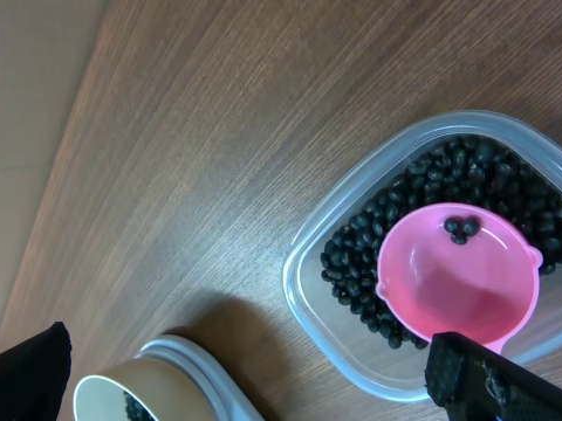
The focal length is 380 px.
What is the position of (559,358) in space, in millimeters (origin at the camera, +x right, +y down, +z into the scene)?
(171, 91, 245)

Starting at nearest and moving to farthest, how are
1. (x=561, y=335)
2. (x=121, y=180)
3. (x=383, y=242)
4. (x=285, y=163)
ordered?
(x=561, y=335)
(x=383, y=242)
(x=285, y=163)
(x=121, y=180)

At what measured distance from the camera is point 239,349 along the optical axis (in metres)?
0.379

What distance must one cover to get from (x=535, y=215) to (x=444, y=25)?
0.120m

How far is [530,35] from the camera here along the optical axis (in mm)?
212

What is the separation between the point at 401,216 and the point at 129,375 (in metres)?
0.271

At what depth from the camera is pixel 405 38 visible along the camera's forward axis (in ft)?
0.788

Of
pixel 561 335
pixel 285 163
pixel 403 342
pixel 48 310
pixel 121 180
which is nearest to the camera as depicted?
pixel 561 335

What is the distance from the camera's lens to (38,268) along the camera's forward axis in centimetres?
54.8

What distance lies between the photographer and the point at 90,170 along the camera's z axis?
425mm

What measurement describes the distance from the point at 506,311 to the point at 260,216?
19.0cm

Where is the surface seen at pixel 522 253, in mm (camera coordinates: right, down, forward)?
(111, 20, 182)

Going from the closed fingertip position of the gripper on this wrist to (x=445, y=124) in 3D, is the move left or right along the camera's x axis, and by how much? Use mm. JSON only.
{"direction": "right", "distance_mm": 80}

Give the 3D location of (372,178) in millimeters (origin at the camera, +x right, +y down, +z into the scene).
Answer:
(47, -17, 198)

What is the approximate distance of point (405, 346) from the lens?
25.0 centimetres

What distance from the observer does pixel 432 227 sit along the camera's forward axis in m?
0.218

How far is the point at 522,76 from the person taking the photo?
0.713ft

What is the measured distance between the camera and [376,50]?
0.820ft

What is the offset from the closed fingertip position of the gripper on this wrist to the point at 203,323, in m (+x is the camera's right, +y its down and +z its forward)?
(-0.076, 0.085, 0.302)

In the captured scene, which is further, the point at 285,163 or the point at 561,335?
the point at 285,163

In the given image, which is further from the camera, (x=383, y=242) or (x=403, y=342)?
(x=403, y=342)

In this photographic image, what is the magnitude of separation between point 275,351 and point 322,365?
1.85 inches

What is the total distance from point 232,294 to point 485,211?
243 millimetres

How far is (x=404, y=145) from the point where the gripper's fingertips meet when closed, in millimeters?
130

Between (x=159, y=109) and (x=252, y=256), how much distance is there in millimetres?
164

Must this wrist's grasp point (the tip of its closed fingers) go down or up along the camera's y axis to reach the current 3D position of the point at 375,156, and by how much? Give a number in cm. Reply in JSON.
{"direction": "up", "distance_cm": 6.2}

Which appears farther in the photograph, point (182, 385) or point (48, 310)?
point (48, 310)
